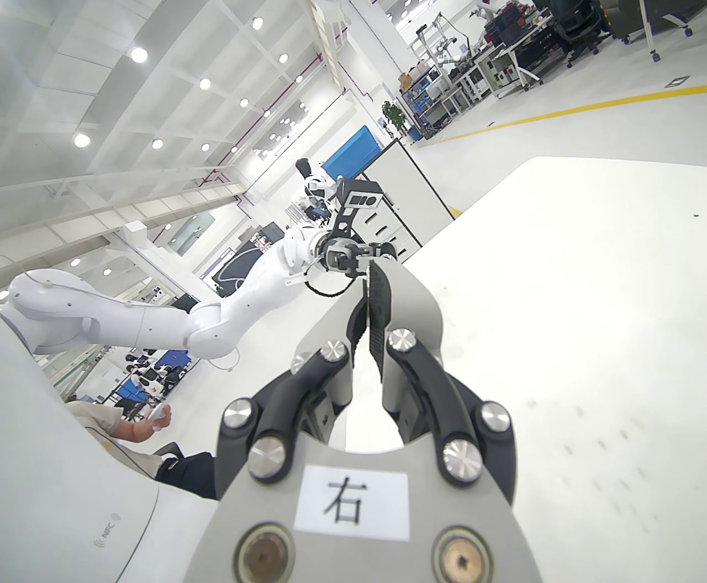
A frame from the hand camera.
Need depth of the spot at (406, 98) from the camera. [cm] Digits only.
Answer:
559.8
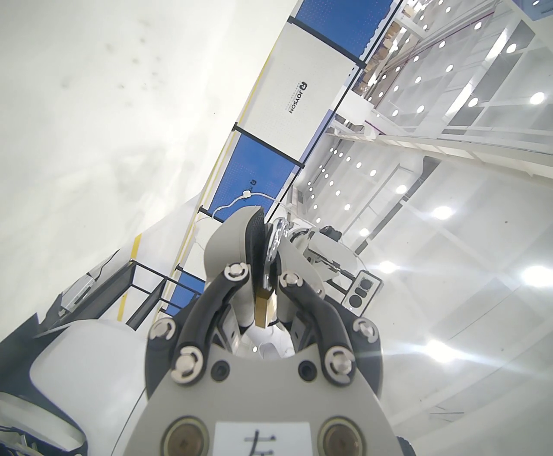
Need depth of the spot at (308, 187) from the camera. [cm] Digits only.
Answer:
1241.1
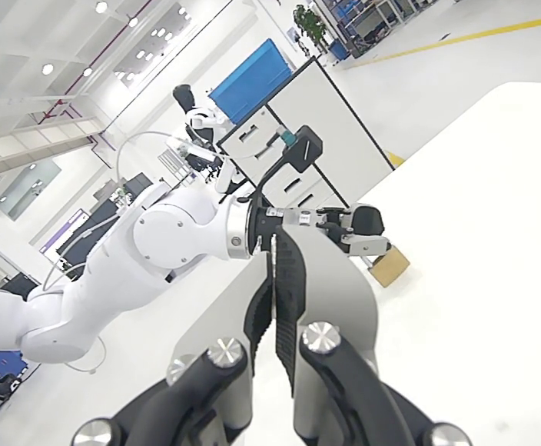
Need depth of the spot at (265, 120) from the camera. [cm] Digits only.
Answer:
211.9
